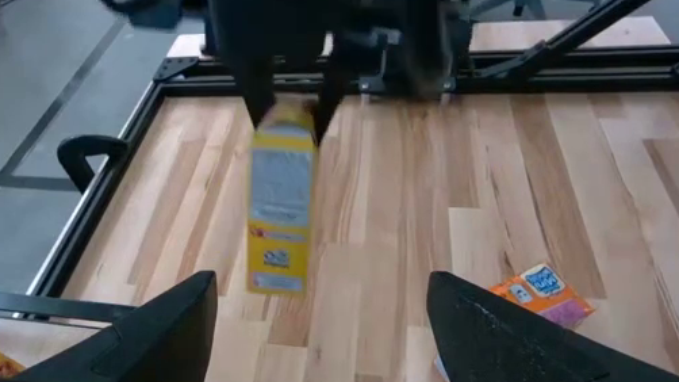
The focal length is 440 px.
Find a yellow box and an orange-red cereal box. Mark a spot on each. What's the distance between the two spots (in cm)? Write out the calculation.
Yellow box: pixel (283, 144), depth: about 24.5 cm
Orange-red cereal box: pixel (536, 289), depth: about 27.7 cm
Offset in the image plane: about 18.2 cm
Depth offset = 27.7 - 24.5 = 3.2 cm
Distance = sqrt(offset in the image plane^2 + depth offset^2) = sqrt(18.2^2 + 3.2^2) = 18.5 cm
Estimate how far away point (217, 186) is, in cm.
55.1
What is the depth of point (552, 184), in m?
0.483
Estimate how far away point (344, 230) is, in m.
0.481
